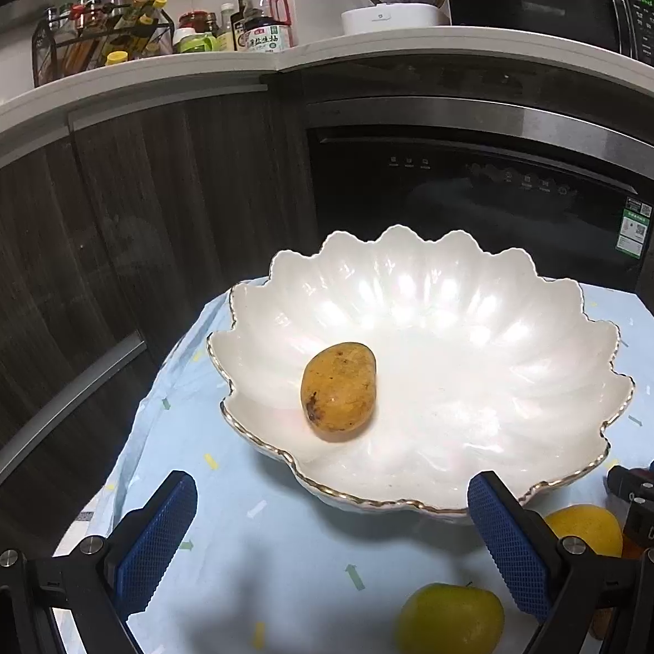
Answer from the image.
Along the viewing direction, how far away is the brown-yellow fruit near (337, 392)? 20 centimetres
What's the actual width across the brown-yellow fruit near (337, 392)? 4 centimetres
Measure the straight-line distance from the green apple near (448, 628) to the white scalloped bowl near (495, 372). 20 centimetres
